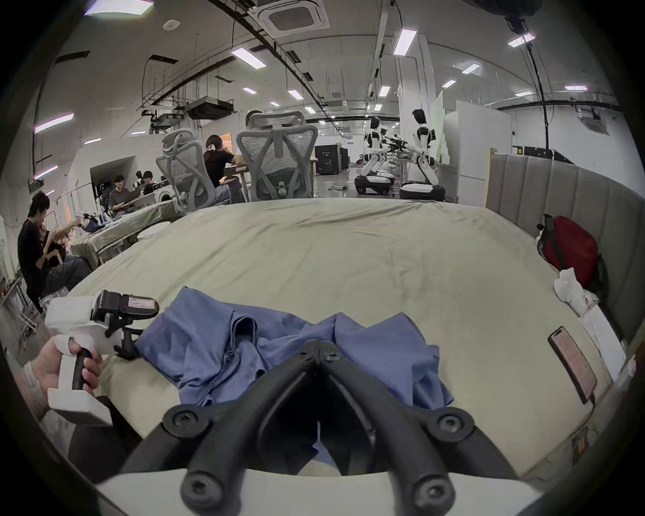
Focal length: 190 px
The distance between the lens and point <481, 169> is 2.048 metres.
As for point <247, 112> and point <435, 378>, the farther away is point <247, 112>.
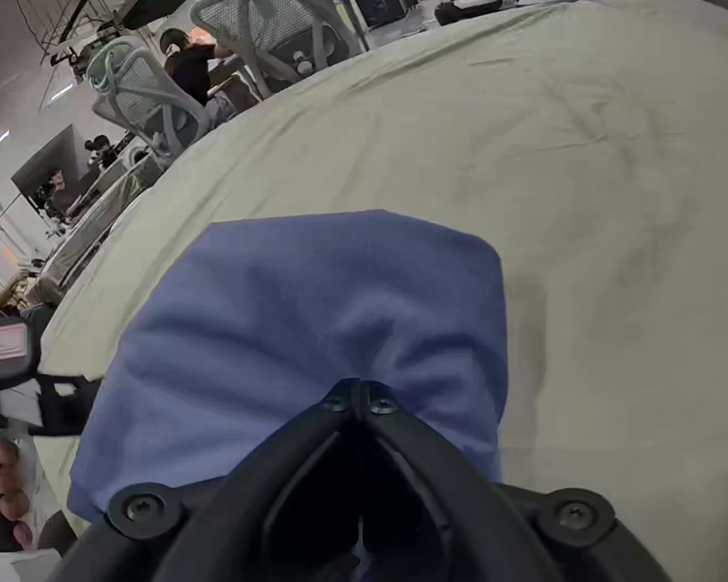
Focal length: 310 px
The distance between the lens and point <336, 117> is 0.394 metres.
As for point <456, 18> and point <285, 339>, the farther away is point <456, 18>.
